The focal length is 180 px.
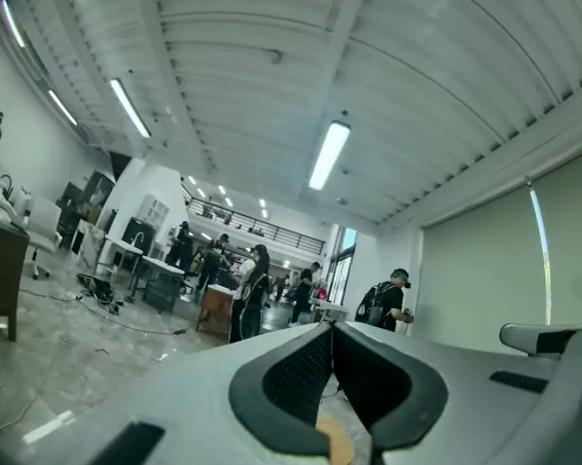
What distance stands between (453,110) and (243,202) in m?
5.334

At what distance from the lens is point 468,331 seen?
1.183m

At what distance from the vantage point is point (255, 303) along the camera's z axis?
6.970ft

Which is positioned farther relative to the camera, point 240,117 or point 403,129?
point 240,117

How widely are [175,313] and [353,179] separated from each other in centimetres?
379.4

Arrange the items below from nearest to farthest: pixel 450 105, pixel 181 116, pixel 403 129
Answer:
1. pixel 450 105
2. pixel 403 129
3. pixel 181 116

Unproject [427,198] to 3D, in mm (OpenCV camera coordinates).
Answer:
(1983, -513, 2130)

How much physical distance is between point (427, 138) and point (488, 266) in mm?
1549

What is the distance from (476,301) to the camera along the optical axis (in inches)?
47.73

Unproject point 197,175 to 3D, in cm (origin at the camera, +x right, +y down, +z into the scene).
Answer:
(-198.9, -118.7, 360.9)

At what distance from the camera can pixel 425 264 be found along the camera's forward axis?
2.172 meters

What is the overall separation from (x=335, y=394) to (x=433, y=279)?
78.09 inches

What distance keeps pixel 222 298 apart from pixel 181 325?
819mm

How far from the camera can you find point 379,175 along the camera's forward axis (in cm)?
223.2

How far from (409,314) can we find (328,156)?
1910 millimetres

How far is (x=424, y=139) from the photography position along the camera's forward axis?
1442mm

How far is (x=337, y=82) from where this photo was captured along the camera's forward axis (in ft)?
4.315

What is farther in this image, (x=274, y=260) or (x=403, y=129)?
(x=274, y=260)

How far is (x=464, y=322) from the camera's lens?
1263mm

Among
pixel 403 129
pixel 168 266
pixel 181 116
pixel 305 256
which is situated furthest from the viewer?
pixel 305 256

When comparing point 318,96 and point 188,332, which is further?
point 188,332

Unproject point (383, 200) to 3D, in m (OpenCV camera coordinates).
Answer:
(1.530, -0.560, 2.723)

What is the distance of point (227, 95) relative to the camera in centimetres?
182.2
